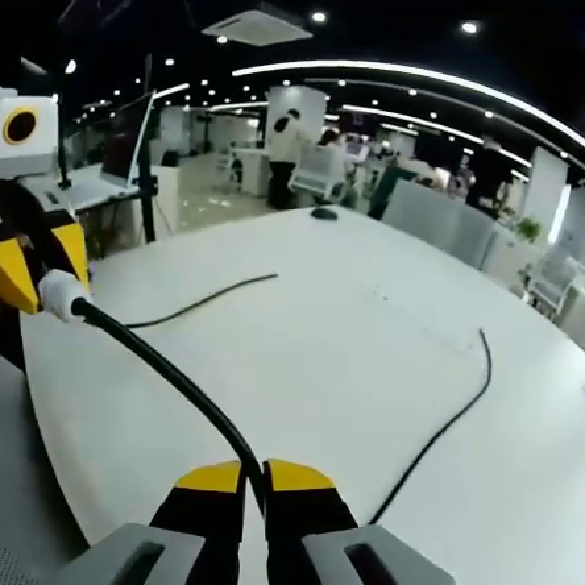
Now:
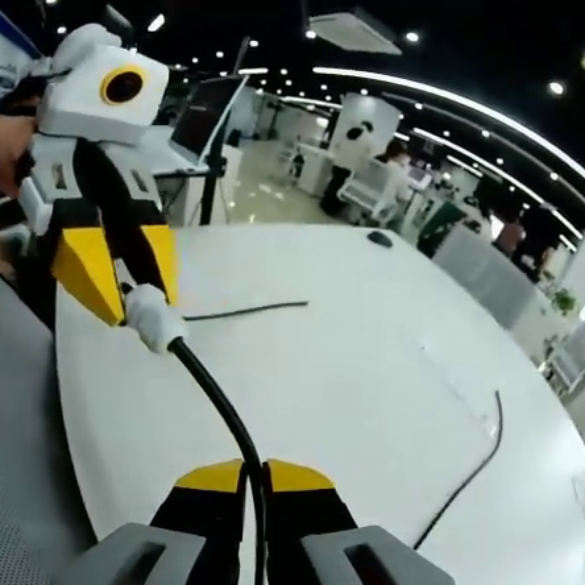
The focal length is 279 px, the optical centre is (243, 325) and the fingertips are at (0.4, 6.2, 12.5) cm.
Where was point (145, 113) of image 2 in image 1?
[45, 143]
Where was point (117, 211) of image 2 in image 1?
[37, 228]
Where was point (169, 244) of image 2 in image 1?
[79, 239]
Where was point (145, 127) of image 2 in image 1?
[52, 157]
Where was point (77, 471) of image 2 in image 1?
[66, 494]
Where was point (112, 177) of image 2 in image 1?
[28, 200]
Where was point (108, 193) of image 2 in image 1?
[26, 214]
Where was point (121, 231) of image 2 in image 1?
[43, 242]
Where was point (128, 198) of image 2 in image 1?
[42, 212]
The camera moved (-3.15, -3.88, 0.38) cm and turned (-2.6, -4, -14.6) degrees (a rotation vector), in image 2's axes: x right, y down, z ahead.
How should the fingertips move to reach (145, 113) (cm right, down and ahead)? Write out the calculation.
In image 1: (45, 143)
Lens distortion: too large to triangulate
Depth: about 14.1 cm
Right of the camera: about -6.7 cm
Down from the camera: about -14.4 cm
From the fingertips = (right, down, depth) - fingertips = (-6.7, -14.4, 14.1) - (0.4, 6.2, 12.5) = (-7.1, -20.6, 1.6) cm
If I closed now, would that point be between the fingertips? no
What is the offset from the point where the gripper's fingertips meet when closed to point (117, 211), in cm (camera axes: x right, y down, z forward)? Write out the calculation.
In image 1: (37, 228)
Lens distortion: too large to triangulate
Depth: about 14.3 cm
Right of the camera: about -7.4 cm
Down from the camera: about -6.7 cm
From the fingertips = (right, down, depth) - fingertips = (-7.4, -6.7, 14.3) - (0.4, 6.2, 12.5) = (-7.8, -12.9, 1.8) cm
If I closed now, would that point be between the fingertips? no
